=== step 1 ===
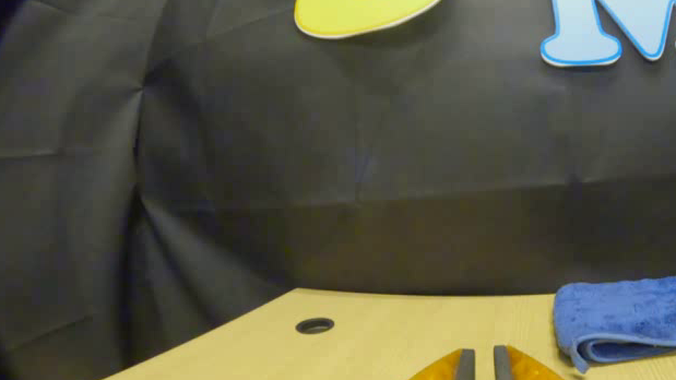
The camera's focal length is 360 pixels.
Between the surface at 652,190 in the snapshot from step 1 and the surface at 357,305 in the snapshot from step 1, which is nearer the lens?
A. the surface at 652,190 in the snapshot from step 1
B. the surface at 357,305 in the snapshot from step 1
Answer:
A. the surface at 652,190 in the snapshot from step 1
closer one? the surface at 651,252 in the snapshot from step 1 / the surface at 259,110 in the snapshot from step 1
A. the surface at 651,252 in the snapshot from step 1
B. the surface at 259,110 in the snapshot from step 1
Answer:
A. the surface at 651,252 in the snapshot from step 1
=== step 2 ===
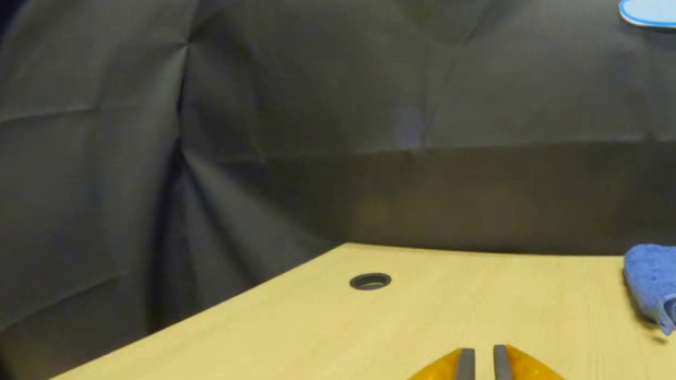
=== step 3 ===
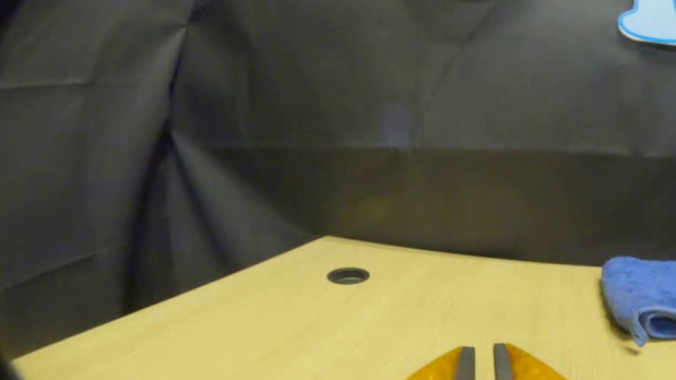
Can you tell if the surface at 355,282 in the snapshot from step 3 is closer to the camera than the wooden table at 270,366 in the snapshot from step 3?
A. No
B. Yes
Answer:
A. No
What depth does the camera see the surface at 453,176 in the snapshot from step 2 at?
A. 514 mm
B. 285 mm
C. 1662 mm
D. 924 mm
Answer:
A. 514 mm
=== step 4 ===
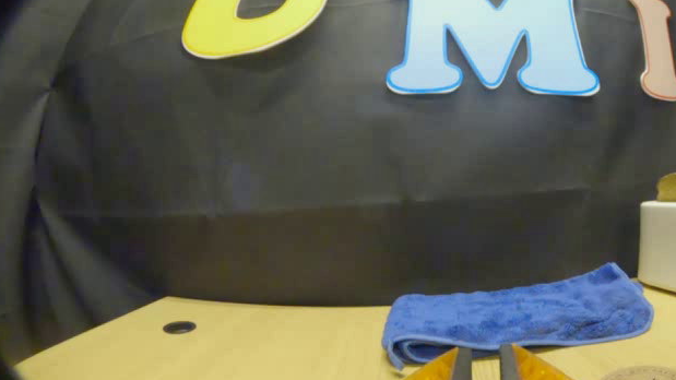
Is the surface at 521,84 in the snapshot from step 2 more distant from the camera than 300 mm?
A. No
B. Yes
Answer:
B. Yes
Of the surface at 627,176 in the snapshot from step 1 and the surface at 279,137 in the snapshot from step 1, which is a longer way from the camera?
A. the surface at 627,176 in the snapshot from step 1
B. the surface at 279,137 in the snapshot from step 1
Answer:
B. the surface at 279,137 in the snapshot from step 1
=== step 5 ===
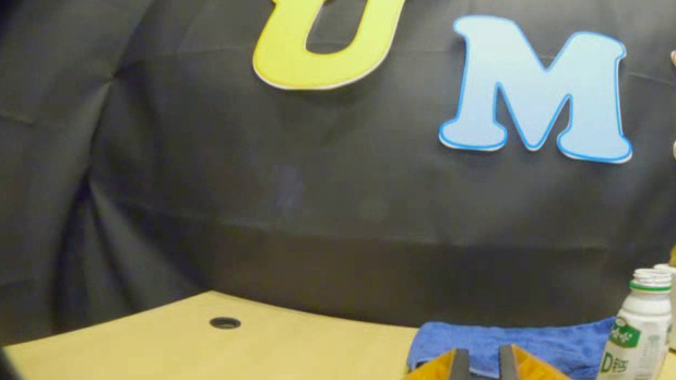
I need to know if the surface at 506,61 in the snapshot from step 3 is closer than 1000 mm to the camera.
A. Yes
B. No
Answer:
A. Yes
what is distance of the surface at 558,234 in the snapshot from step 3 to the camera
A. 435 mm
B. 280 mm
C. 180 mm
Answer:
A. 435 mm
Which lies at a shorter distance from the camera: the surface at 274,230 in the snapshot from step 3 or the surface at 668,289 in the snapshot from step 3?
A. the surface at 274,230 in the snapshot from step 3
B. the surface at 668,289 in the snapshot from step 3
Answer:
B. the surface at 668,289 in the snapshot from step 3
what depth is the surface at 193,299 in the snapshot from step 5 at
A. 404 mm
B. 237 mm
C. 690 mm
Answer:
C. 690 mm
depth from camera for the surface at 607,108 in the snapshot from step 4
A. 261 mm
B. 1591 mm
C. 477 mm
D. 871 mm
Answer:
C. 477 mm
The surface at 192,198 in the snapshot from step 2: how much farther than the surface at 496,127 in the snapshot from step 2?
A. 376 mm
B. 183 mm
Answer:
A. 376 mm
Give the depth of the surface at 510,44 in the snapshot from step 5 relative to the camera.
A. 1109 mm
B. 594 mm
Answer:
B. 594 mm
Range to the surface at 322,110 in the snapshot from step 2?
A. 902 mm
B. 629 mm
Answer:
B. 629 mm
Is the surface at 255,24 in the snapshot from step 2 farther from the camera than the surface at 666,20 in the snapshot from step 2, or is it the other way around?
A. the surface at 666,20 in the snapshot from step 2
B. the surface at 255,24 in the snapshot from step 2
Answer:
B. the surface at 255,24 in the snapshot from step 2
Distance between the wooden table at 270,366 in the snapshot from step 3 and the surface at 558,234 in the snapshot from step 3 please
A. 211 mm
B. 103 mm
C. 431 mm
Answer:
C. 431 mm
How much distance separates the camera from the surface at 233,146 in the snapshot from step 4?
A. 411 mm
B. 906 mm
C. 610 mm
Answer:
C. 610 mm
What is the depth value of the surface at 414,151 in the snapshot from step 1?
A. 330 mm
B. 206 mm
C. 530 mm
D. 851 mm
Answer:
C. 530 mm
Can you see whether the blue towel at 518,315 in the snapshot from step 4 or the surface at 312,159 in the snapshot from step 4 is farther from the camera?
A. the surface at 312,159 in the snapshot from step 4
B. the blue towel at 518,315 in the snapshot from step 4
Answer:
A. the surface at 312,159 in the snapshot from step 4
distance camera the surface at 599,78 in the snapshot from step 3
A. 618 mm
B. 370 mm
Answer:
B. 370 mm
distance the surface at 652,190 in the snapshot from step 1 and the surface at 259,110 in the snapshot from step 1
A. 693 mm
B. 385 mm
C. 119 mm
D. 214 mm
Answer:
A. 693 mm
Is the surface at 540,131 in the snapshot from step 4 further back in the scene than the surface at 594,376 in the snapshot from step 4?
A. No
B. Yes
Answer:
B. Yes
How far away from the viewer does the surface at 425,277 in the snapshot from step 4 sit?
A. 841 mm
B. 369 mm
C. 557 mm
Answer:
C. 557 mm
